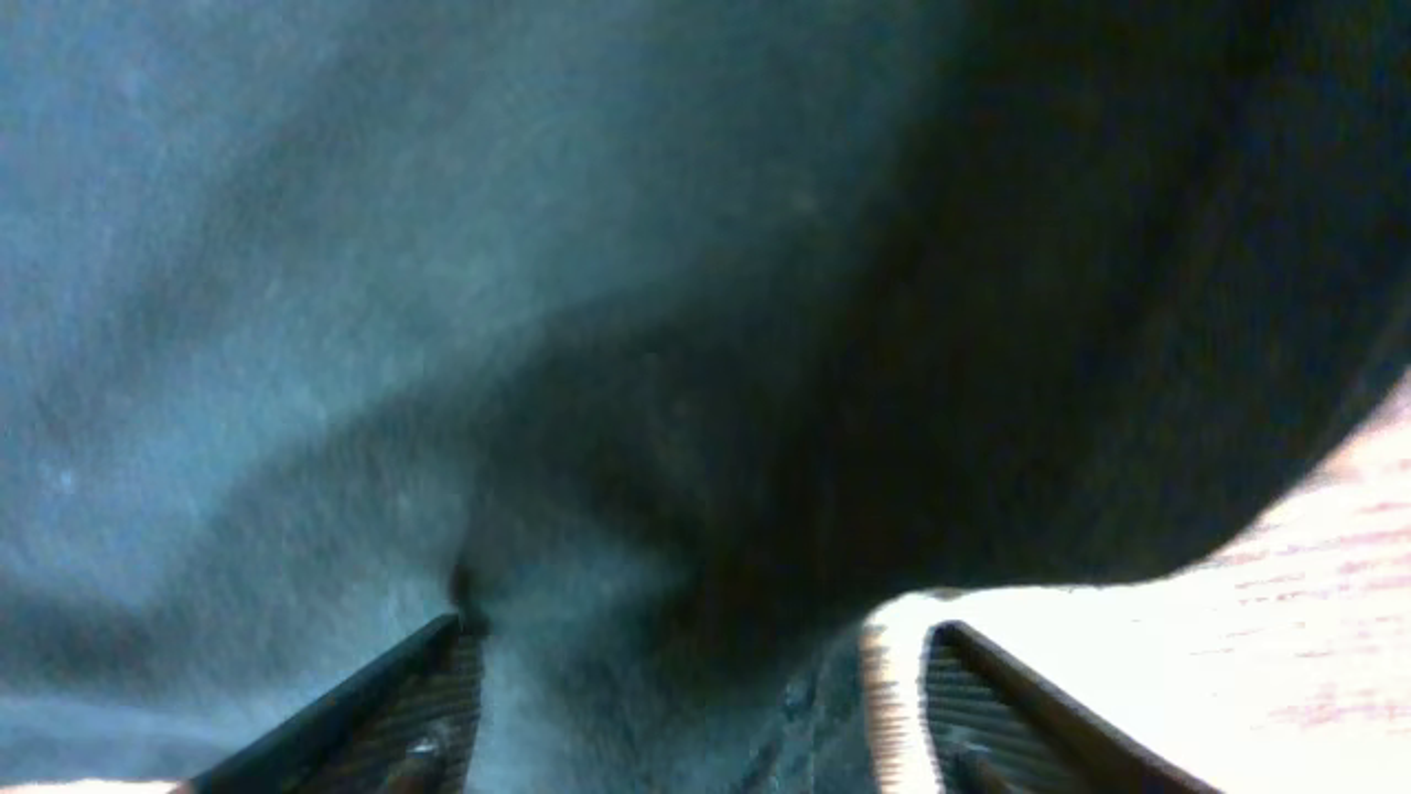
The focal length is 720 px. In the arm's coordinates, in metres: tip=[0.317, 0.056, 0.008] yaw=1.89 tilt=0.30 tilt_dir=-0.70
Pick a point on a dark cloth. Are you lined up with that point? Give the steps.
Dark cloth: at (733, 318)
Where the gripper would land: (701, 645)
Gap right in the picture ≈ 0.001 m
Gap up in the picture ≈ 0.045 m
Picture right, in the arm's axes = (cos(yaw), sin(yaw)) = (cos(1.89), sin(1.89)) = (-0.314, 0.949)
Picture up, in the arm's axes = (-sin(yaw), cos(yaw)) = (-0.949, -0.314)
Move = gap right × picture right + gap up × picture up = 0.001 × (-0.314, 0.949) + 0.045 × (-0.949, -0.314) = (-0.043, -0.013) m
Target = tip + move = (0.317, 0.056) + (-0.043, -0.013) = (0.274, 0.043) m
Length of the move = √((-0.043)² + (-0.013)²) = 0.045 m
Lined up (within 0.02 m)? 0.045 ≥ 0.02, so no
